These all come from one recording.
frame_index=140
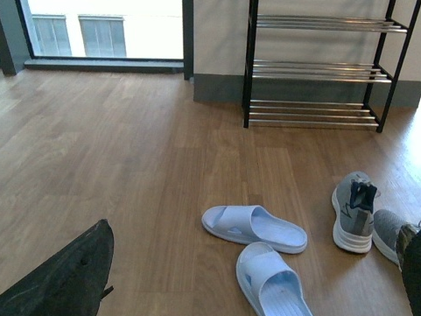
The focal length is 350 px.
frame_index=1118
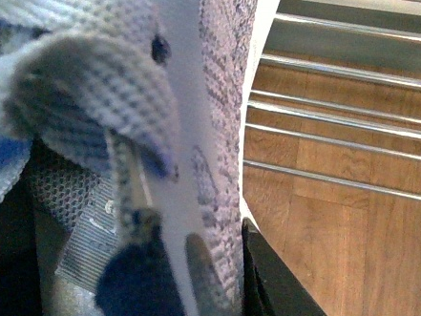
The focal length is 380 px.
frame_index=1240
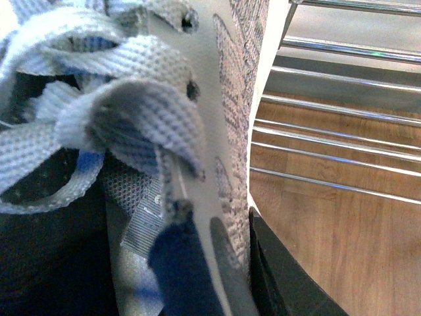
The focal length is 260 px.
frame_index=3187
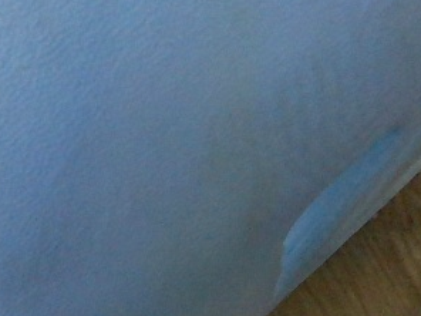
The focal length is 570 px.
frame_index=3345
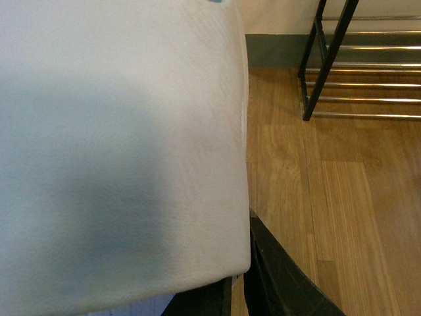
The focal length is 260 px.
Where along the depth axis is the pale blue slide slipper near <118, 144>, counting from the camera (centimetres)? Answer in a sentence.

The pale blue slide slipper near <118, 144> sits about 6.1cm away.

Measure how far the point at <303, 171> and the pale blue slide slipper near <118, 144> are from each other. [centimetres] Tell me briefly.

Close to 61.4cm.

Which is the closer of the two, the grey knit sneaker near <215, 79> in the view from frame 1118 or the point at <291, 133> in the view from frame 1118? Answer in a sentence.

Pretty sure it's the grey knit sneaker near <215, 79> in the view from frame 1118.

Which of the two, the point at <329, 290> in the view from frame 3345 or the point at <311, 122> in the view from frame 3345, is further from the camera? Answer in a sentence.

I think the point at <311, 122> in the view from frame 3345.

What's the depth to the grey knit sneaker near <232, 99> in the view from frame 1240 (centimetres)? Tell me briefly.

7.9cm or so.

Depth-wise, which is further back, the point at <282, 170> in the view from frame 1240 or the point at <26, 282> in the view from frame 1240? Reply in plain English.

The point at <282, 170> in the view from frame 1240, I'd say.

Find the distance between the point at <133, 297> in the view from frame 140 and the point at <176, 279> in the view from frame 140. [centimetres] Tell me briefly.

Roughly 8.7cm.

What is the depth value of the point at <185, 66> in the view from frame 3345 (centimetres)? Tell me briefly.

Estimated at 6.8cm.

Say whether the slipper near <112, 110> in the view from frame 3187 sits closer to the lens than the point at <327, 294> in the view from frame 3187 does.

Yep

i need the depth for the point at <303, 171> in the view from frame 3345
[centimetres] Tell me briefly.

Roughly 62.4cm from the viewpoint.

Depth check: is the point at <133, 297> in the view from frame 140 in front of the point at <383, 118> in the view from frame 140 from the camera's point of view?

Yep

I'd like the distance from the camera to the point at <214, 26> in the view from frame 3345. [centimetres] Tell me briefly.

Somewhere near 7.4cm.

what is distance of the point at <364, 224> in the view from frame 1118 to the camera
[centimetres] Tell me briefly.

Approximately 58.5cm.

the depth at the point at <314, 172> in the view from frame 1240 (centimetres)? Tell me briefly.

60.2cm or so.

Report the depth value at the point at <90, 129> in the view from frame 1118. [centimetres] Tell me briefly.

About 6.2cm.

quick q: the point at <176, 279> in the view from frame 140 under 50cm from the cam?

Nope

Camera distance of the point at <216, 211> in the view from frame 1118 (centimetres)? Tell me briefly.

7.5cm from the camera.

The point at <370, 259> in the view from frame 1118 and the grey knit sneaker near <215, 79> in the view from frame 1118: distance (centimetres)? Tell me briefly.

Close to 56.2cm.

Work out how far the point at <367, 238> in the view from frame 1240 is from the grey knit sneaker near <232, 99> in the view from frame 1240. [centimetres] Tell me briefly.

Approximately 58.9cm.

